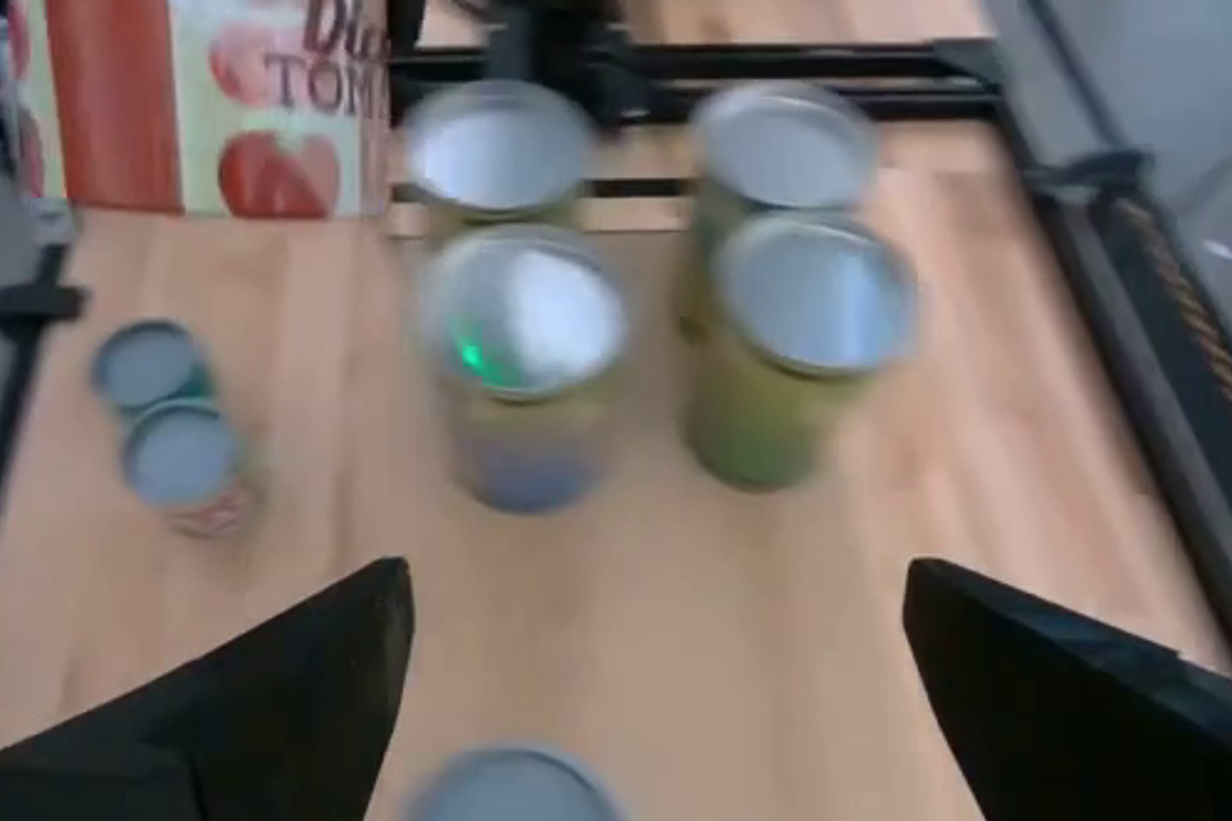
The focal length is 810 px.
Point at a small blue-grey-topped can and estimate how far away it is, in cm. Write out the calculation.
Position in the image: (147, 369)
Endpoints: (95, 381), (201, 353)
Size in pixels = √((201 - 95)² + (381 - 353)²) = 110 px
Actual size ≈ 6.4 cm
Depth = focal length · actual size / size in pixels = 810 · 6.4 / 110 = 47.1 cm
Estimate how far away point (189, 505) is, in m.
0.432
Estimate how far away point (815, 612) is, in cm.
31.9
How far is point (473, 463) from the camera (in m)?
0.306
